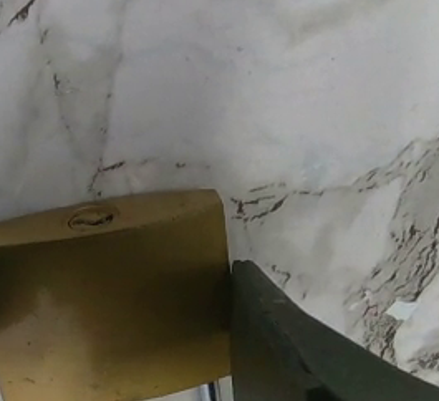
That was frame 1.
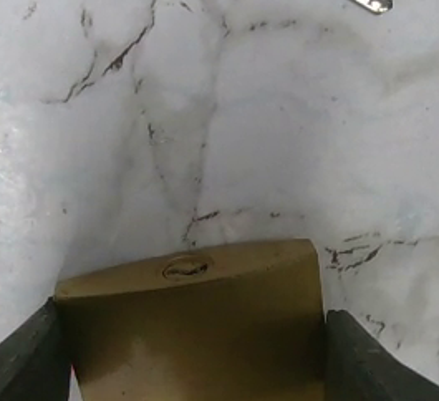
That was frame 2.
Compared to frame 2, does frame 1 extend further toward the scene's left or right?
right
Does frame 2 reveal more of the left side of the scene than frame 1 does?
yes
